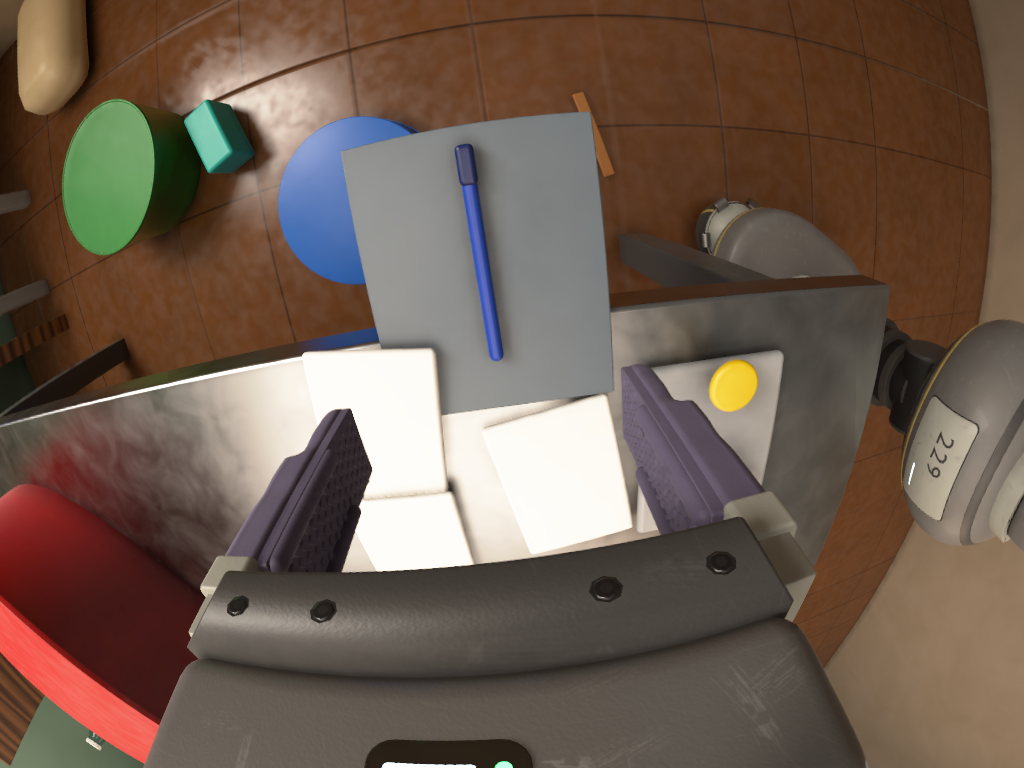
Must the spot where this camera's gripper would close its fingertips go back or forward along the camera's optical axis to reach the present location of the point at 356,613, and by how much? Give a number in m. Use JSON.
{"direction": "back", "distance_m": 0.096}

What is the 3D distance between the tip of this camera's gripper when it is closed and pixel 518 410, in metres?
0.211

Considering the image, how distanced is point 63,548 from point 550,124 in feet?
2.458

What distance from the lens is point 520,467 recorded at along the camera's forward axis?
378 mm

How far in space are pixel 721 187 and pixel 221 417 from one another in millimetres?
1160

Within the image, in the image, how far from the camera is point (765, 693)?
36mm

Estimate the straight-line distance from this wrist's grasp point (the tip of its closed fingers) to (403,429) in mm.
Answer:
217

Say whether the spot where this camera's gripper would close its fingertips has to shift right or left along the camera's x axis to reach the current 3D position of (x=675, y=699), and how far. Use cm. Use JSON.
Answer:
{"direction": "right", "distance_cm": 2.7}

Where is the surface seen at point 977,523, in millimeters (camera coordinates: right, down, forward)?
(579, 174, 301)

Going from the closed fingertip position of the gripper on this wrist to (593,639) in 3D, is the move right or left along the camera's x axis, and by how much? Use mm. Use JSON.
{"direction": "right", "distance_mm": 19}

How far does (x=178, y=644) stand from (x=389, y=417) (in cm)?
46.3

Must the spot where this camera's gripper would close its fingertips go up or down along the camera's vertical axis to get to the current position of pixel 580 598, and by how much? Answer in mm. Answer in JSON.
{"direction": "down", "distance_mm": 17}

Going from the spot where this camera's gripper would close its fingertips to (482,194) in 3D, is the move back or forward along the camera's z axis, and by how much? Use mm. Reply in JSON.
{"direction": "forward", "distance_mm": 133}

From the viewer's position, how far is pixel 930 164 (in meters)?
0.889

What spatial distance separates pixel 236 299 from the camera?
1.038 metres

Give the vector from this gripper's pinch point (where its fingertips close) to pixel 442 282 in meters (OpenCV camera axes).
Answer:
(-0.043, -0.088, 0.159)

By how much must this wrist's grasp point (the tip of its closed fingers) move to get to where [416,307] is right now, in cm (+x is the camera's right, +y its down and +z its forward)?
(-6.3, -7.1, 16.6)

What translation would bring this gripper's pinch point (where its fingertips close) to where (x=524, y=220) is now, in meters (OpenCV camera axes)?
(0.017, -0.129, 0.142)

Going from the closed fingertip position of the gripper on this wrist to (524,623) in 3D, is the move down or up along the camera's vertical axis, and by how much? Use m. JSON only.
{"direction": "down", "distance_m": 0.019}

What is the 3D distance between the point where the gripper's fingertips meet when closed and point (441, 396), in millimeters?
203
